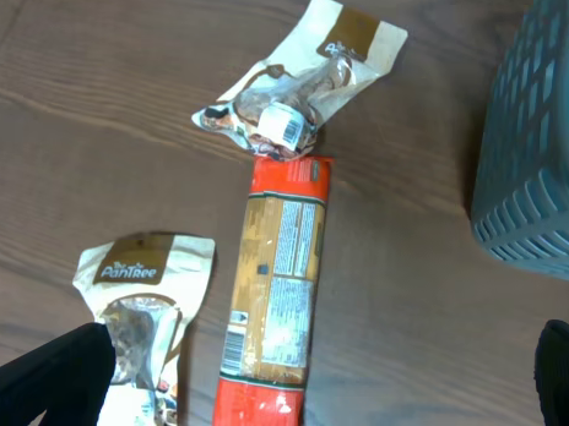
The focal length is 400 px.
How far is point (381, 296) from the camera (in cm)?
41.4
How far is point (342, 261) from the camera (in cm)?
42.6
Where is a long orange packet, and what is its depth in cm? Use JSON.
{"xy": [266, 339], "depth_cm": 37.8}
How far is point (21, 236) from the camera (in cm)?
45.8
